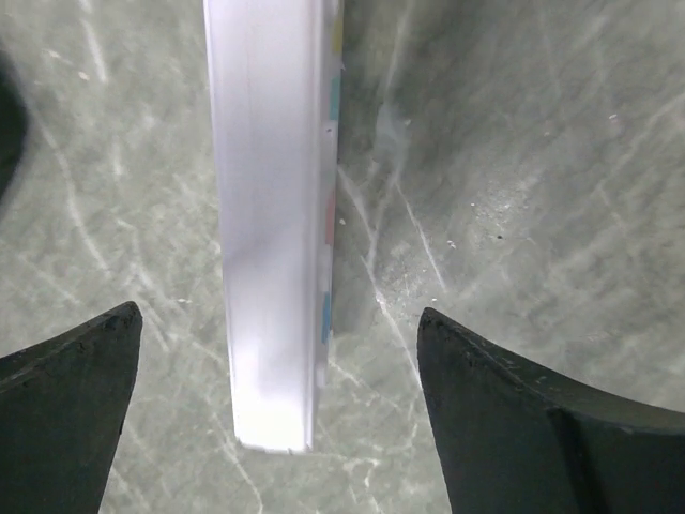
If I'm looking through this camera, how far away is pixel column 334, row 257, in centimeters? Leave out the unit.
22.4
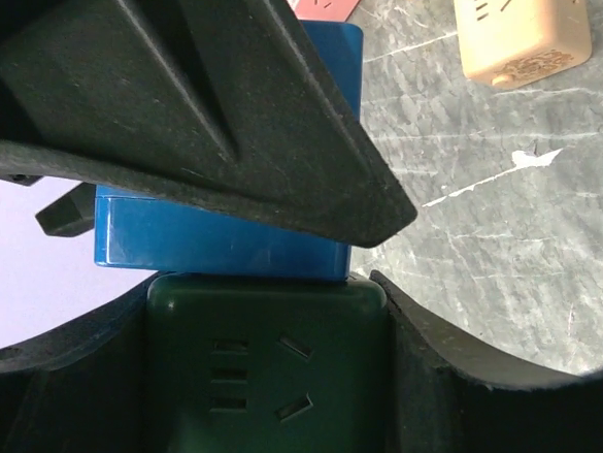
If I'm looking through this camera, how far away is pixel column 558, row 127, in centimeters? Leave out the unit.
28.6
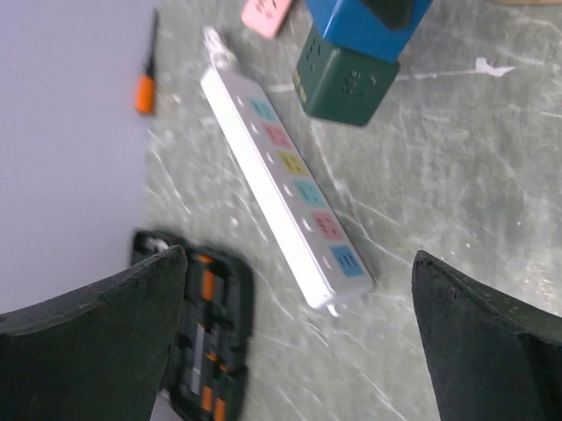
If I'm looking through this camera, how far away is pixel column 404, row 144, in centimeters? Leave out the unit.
35.8
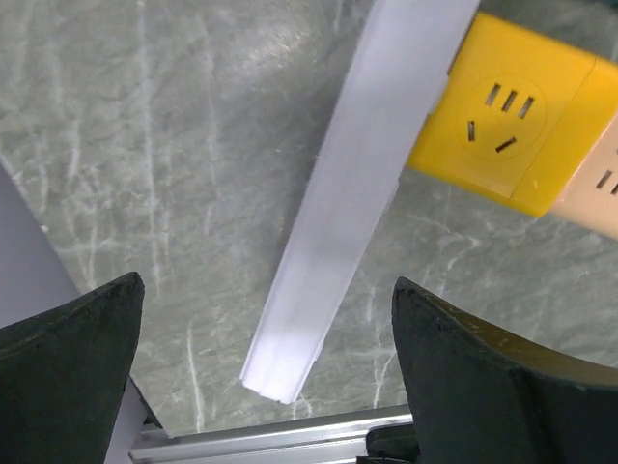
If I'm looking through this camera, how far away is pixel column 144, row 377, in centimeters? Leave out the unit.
31.3
